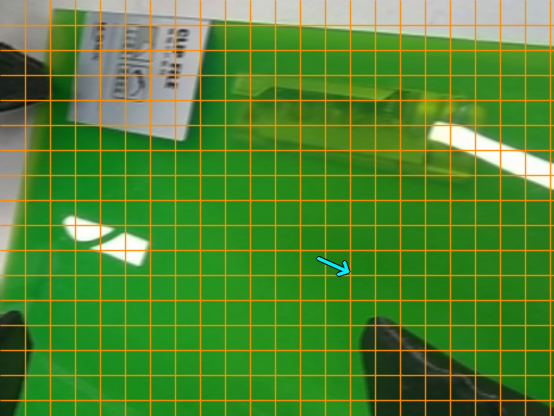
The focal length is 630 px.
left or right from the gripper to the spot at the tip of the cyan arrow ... Right.
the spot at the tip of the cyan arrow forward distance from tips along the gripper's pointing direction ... 7 cm.
